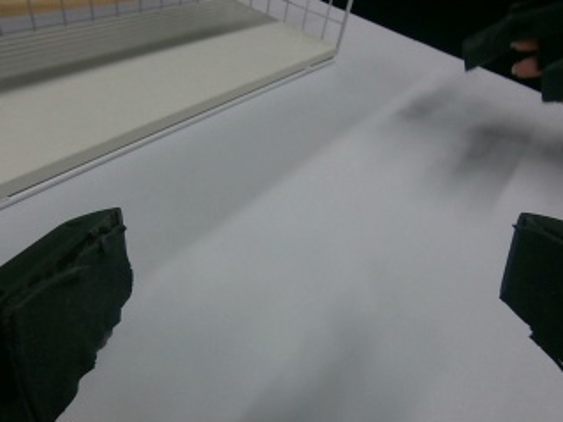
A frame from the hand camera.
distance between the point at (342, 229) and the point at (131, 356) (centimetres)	13
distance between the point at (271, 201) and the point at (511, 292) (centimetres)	16
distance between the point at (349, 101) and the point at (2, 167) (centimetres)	27
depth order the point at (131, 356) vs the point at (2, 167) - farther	point at (2, 167)
